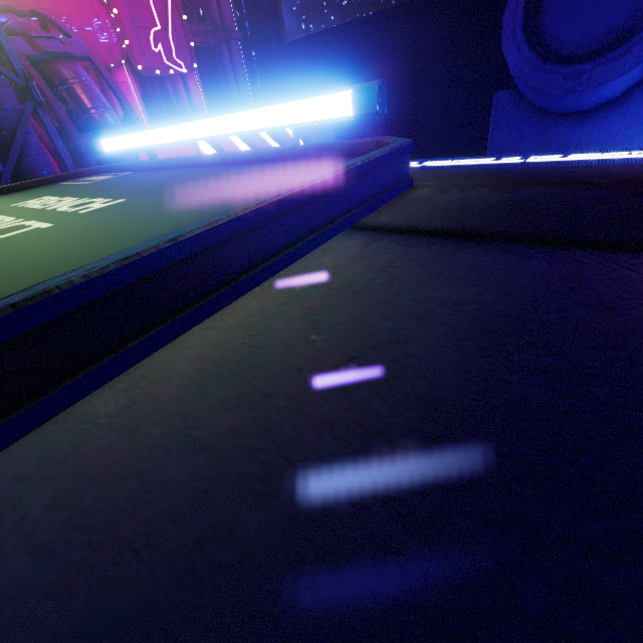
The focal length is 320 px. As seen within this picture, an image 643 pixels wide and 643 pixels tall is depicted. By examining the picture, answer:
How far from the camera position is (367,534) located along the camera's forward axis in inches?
41.0

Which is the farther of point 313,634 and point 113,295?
point 113,295

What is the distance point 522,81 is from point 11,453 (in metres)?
18.3

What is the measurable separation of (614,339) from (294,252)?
174 cm

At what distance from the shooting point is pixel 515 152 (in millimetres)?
17625

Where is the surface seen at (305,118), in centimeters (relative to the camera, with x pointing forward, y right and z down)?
(377, -18, -239)

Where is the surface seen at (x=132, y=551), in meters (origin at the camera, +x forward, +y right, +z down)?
(1.11, -0.65, 0.79)

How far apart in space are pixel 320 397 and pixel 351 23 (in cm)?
6398

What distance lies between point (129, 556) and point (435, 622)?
3.24 ft

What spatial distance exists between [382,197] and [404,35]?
183ft

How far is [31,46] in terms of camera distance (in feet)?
29.7

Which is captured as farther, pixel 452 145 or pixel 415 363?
pixel 452 145

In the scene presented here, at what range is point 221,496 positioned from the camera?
1.22 meters

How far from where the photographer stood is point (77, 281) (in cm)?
110

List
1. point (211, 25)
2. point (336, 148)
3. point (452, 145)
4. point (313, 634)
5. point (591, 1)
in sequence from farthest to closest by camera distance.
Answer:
point (452, 145) > point (211, 25) > point (591, 1) > point (336, 148) > point (313, 634)

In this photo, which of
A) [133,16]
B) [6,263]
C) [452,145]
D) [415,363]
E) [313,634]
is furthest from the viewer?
[452,145]

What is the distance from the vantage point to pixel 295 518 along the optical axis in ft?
3.66

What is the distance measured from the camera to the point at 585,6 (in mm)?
11680

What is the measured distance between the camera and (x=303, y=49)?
51906mm

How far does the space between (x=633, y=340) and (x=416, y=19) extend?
57004mm

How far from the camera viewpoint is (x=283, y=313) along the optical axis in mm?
2268

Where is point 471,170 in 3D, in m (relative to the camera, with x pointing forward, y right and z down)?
(3.40, 1.59, -1.60)

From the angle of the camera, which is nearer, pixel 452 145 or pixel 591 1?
pixel 591 1
